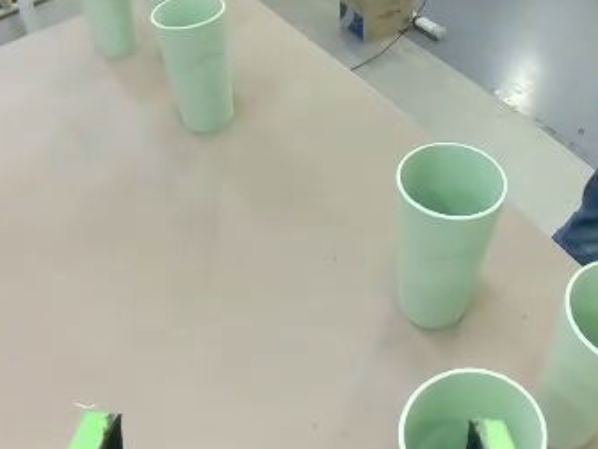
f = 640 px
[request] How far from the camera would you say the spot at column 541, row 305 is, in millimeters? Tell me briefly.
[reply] Along the camera's viewing axis, the spot at column 541, row 305 is 595 millimeters out.
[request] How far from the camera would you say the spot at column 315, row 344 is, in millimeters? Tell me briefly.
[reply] Along the camera's viewing axis, the spot at column 315, row 344 is 584 millimeters out.
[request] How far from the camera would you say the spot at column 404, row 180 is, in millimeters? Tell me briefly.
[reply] Along the camera's viewing axis, the spot at column 404, row 180 is 512 millimeters out.
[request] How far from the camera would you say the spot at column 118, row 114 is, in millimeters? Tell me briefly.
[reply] Along the camera's viewing axis, the spot at column 118, row 114 is 854 millimeters out.
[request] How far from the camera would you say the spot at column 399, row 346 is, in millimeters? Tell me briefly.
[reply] Along the camera's viewing axis, the spot at column 399, row 346 is 576 millimeters out.
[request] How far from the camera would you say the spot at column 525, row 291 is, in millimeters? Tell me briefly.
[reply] Along the camera's viewing axis, the spot at column 525, row 291 is 608 millimeters out.
